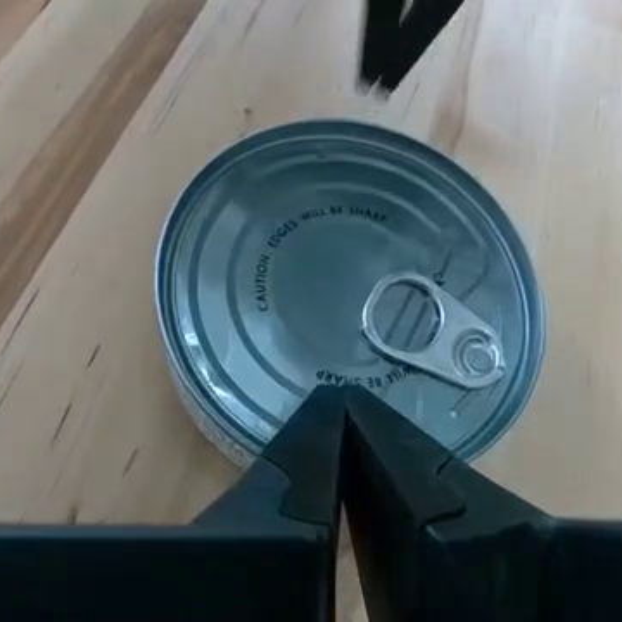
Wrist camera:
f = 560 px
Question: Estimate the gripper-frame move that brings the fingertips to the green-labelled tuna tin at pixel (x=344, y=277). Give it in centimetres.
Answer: right 0.1 centimeters, up 2.1 centimeters, forward 2.3 centimeters

